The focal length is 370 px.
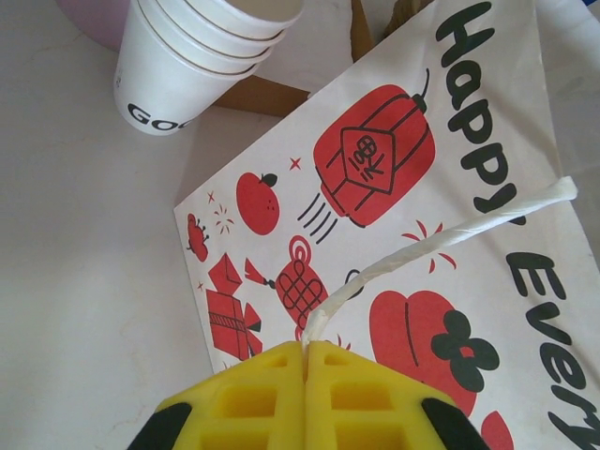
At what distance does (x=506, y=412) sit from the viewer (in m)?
0.135

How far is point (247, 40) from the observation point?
19.4 cm

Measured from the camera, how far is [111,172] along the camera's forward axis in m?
0.273

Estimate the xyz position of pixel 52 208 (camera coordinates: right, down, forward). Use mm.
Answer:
(-165, -11, 243)

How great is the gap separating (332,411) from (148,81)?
235 millimetres

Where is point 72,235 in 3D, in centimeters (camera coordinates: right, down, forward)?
(-15.3, 0.8, 24.6)

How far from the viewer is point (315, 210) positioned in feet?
0.577

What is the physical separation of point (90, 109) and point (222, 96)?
0.352 feet

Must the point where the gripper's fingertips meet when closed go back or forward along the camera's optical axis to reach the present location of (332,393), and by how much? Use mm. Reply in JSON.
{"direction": "back", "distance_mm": 24}

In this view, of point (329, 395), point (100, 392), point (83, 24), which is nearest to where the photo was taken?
point (329, 395)

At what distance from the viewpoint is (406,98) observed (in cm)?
15.3

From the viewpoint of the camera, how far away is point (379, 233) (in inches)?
6.40

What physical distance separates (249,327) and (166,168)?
0.150 m

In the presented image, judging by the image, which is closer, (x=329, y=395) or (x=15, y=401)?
(x=329, y=395)

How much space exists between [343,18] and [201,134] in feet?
0.844

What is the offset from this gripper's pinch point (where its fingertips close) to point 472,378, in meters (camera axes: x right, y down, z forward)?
(0.065, 0.025, 0.048)

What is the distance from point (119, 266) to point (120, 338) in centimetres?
4.9

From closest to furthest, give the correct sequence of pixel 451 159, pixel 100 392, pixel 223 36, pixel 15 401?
pixel 451 159
pixel 223 36
pixel 15 401
pixel 100 392

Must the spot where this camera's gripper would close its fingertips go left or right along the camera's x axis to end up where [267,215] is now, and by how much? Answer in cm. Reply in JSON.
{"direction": "left", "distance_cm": 1.9}

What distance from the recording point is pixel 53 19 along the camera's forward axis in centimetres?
27.5

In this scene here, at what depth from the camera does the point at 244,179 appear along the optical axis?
20.7cm

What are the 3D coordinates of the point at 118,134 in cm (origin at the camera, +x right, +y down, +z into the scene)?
(-14.1, -7.0, 28.3)

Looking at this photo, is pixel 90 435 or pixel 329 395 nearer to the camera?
pixel 329 395

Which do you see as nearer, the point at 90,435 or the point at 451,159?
the point at 451,159

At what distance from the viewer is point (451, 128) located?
0.458 ft

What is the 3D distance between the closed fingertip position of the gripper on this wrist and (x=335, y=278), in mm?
89

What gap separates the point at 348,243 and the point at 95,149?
0.209m
